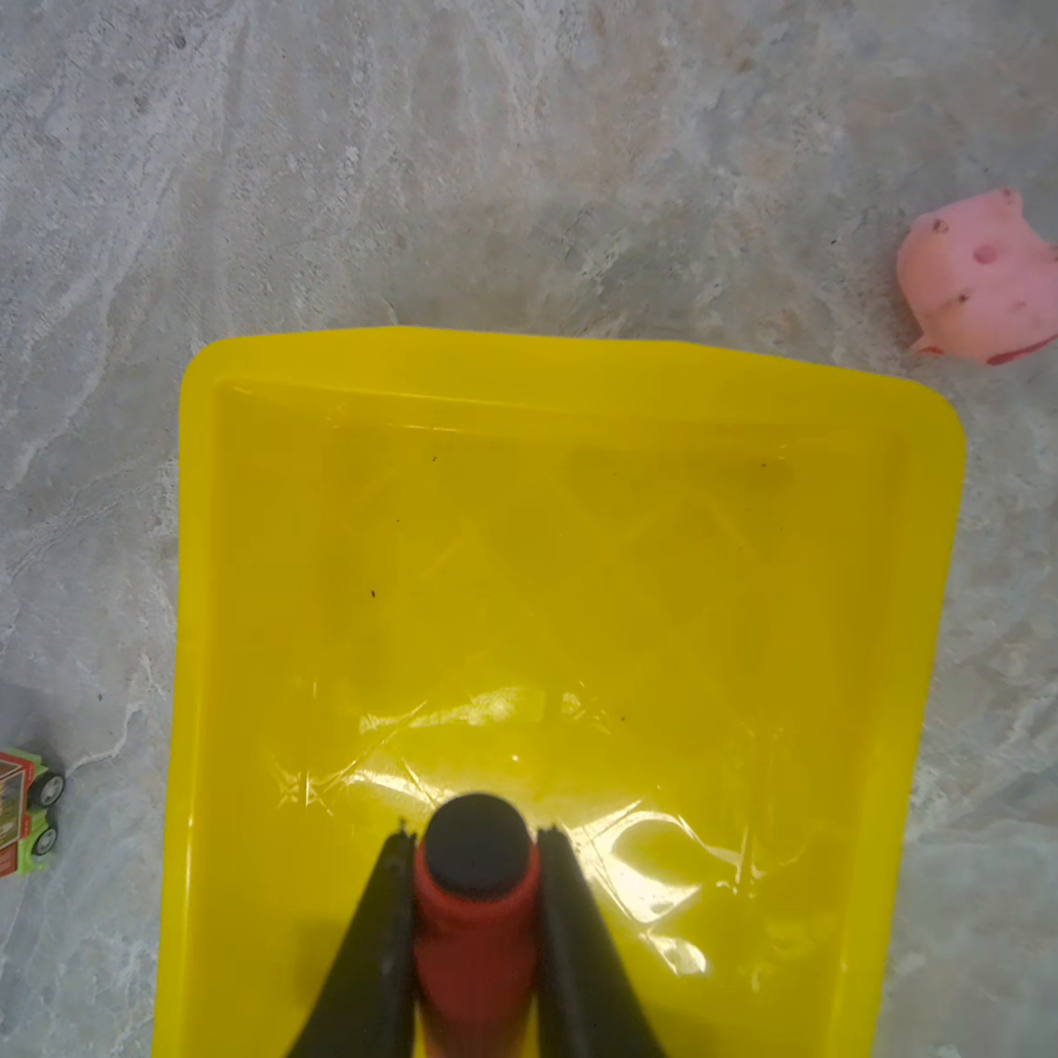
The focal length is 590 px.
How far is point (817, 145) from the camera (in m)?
0.19
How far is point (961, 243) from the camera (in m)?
0.16
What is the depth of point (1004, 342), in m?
0.15
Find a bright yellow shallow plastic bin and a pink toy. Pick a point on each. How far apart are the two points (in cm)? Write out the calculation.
Bright yellow shallow plastic bin: at (568, 575), depth ≈ 20.5 cm
Pink toy: at (979, 273), depth ≈ 15.7 cm
Offset across the image ≈ 12.9 cm
Depth offset = 20.5 − 15.7 = 4.8 cm
Total distance = √(offset across the image² + depth offset²) = √(12.9² + 4.8²) = 13.8 cm
